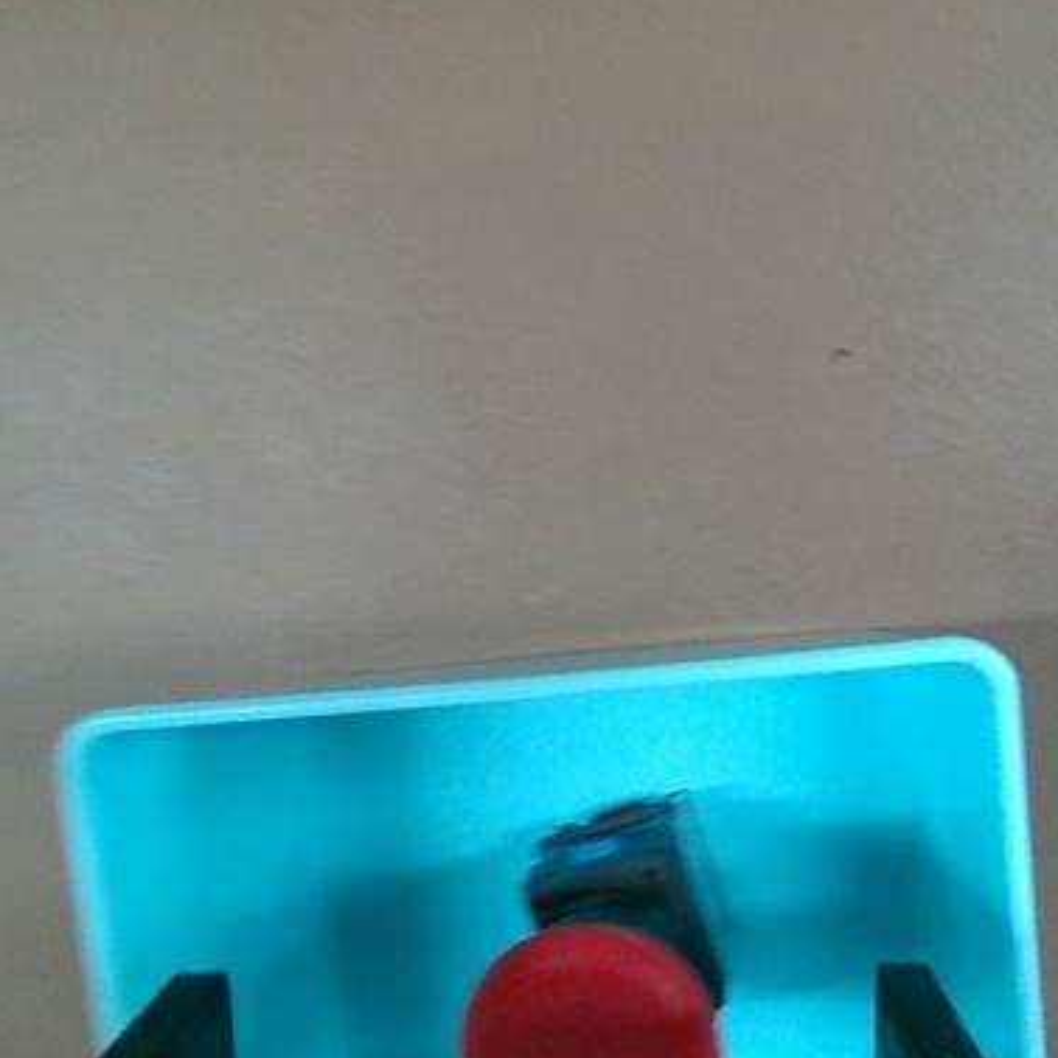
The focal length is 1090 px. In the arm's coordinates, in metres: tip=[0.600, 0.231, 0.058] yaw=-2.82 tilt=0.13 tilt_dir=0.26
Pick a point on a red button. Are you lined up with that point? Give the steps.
Red button: at (590, 1050)
Spot straight below the gripper: (560, 993)
Error right in the image ~ 0.007 m
Error up in the image ~ -0.002 m
Image right, in the arm's axes = (cos(yaw), sin(yaw)) = (cos(-2.82), sin(-2.82)) = (-0.949, -0.316)
Image up, in the arm's axes = (-sin(yaw), cos(yaw)) = (0.316, -0.949)
Move = error right * image right + error up * image up = 0.007 * (-0.949, -0.316) + (-0.002) * (0.316, -0.949) = (-0.007, 0.000) m
New position = tip + move = (0.600, 0.231) + (-0.007, 0.000) = (0.593, 0.231) m
Length of the move = sqrt((-0.007)**2 + 0.000**2) = 0.007 m
Lined up (within 0.02 m)? 0.007 < 0.02, so yes
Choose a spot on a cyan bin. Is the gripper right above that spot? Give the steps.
Cyan bin: at (972, 739)
Spot straight below the gripper: (560, 993)
Error right in the image ~ 0.063 m
Error up in the image ~ 0.035 m
Image right, in the arm's axes = (cos(yaw), sin(yaw)) = (cos(-2.82), sin(-2.82)) = (-0.949, -0.316)
Image up, in the arm's axes = (-sin(yaw), cos(yaw)) = (0.316, -0.949)
Move = error right * image right + error up * image up = 0.063 * (-0.949, -0.316) + 0.035 * (0.316, -0.949) = (-0.049, -0.053) m
New position = tip + move = (0.600, 0.231) + (-0.049, -0.053) = (0.551, 0.178) m
Length of the move = sqrt((-0.049)**2 + (-0.053)**2) = 0.072 m
Lined up (within 0.02 m)? 0.072 >= 0.02, so no
